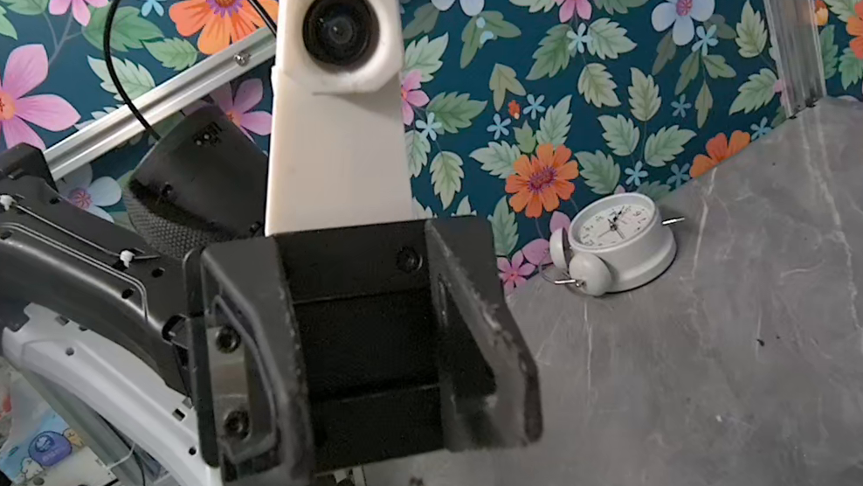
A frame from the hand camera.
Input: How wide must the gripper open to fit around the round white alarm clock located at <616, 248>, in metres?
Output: about 0.114 m
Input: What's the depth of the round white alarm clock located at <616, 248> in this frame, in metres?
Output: about 0.640 m
